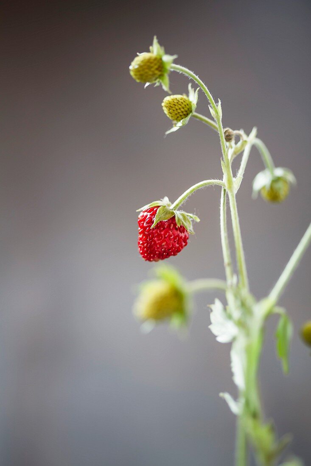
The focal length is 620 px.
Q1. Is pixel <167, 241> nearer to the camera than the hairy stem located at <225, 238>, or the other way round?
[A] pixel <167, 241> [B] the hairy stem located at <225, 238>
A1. [B]

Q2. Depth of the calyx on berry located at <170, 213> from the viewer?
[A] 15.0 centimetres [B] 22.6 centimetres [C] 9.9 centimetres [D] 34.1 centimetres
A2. [A]

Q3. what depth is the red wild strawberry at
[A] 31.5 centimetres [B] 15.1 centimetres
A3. [B]

